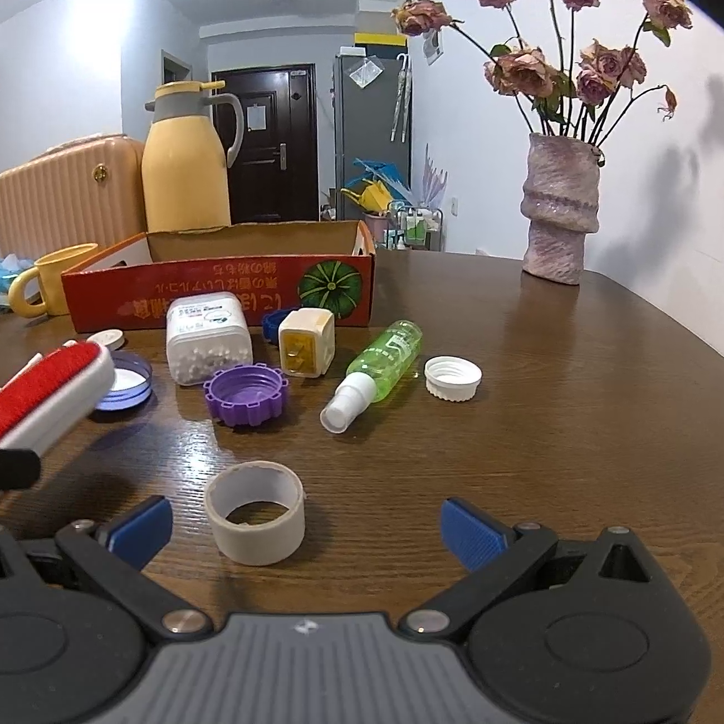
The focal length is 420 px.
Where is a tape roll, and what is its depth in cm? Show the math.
Position in the image: (258, 481)
Opposite edges: (207, 514), (304, 512)
Apparent size = √((304 - 207)² + (514 - 512)²) = 97 px
True size ≈ 4.1 cm
Distance = focal length × true size / apparent size = 420 × 4.1 / 97 = 17.8 cm
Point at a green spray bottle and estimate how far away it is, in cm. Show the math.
Position in the image: (382, 363)
Opposite edges: (352, 362), (390, 391)
Apparent size = √((390 - 352)² + (391 - 362)²) = 48 px
True size ≈ 3.1 cm
Distance = focal length × true size / apparent size = 420 × 3.1 / 48 = 27.1 cm
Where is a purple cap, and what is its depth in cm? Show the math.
Position in the image: (234, 400)
Opposite edges: (205, 399), (287, 392)
Apparent size = √((287 - 205)² + (399 - 392)²) = 82 px
True size ≈ 5.1 cm
Distance = focal length × true size / apparent size = 420 × 5.1 / 82 = 26.1 cm
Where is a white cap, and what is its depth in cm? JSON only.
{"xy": [357, 390], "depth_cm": 24.7}
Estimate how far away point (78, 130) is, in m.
2.085
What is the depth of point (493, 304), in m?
0.449
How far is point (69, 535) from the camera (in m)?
0.077
